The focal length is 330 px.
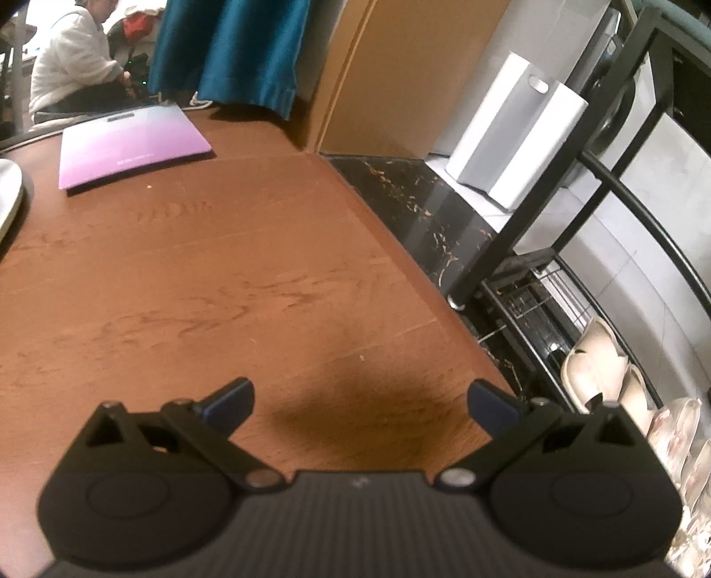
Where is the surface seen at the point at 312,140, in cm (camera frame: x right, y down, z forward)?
(-8.3, -29.1, 53.7)

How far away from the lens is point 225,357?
0.895 feet

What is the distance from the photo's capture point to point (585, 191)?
128.9cm

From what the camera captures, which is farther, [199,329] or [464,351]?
[464,351]

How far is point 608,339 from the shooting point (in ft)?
1.154

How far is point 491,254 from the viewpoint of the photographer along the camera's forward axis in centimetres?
35.8

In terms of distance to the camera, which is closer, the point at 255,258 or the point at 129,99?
the point at 255,258

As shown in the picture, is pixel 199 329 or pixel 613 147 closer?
pixel 199 329

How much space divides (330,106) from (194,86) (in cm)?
27.9

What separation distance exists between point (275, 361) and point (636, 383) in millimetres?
480

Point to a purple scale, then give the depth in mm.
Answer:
(129, 142), 393 mm

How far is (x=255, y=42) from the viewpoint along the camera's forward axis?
0.419 m

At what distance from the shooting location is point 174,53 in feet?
1.299

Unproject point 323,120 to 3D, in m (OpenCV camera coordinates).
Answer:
(-0.059, -0.314, 0.505)

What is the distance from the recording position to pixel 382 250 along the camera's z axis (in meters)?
0.439

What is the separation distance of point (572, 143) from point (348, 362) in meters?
0.313

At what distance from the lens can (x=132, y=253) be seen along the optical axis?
0.299m

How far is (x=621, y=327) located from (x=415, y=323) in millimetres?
660
